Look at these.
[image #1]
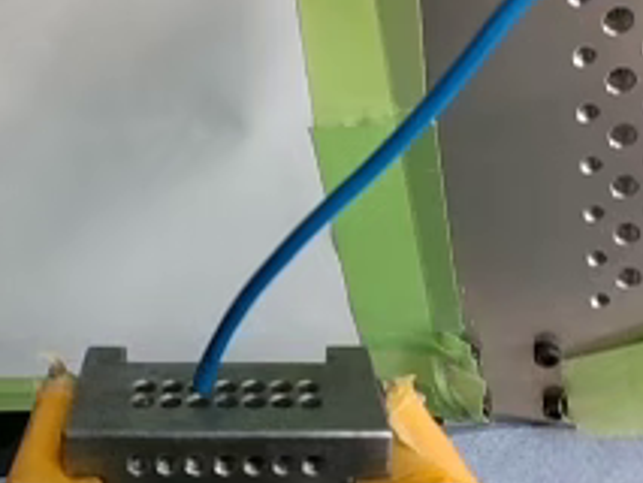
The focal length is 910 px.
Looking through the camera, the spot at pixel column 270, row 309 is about 39.3 centimeters away.
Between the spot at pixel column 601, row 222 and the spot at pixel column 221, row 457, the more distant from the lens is the spot at pixel column 601, row 222.
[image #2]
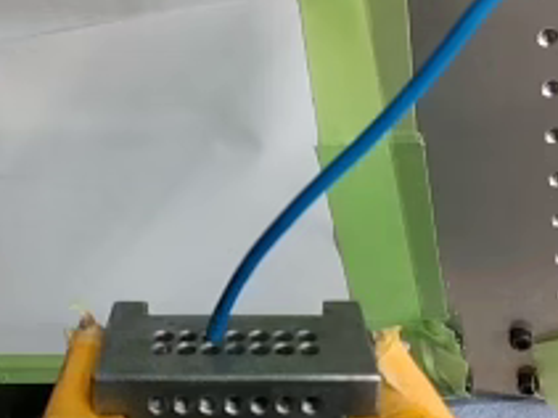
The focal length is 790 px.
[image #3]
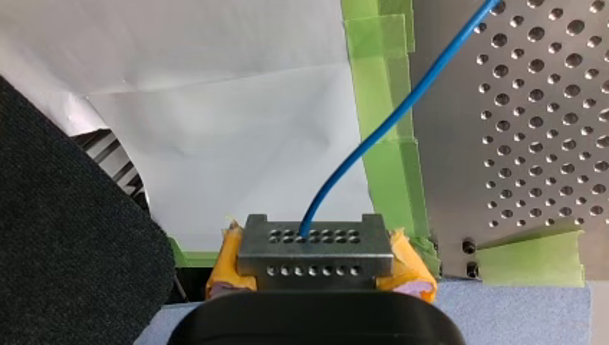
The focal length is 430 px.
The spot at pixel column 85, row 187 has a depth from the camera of 43.7 centimeters.
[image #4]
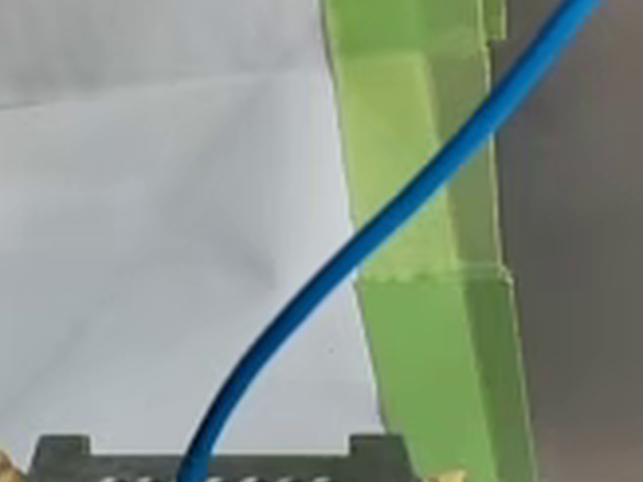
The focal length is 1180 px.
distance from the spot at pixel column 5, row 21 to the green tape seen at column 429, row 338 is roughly 15.2 centimeters
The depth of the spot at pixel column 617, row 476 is 36.6 centimeters.
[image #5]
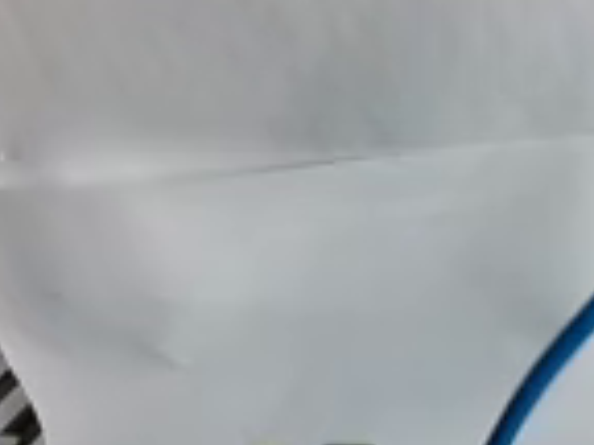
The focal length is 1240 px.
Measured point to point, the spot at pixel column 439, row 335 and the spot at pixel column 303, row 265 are 4.7 centimeters apart.
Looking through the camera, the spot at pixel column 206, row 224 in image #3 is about 46.8 centimeters away.
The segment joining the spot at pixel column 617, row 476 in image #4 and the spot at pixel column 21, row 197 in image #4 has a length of 20.2 centimeters.
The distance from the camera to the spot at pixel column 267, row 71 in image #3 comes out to 32.4 centimeters.
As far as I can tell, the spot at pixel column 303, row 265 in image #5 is 38.4 centimeters from the camera.
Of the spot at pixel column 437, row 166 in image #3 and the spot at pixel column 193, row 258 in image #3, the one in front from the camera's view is the spot at pixel column 437, row 166 in image #3.
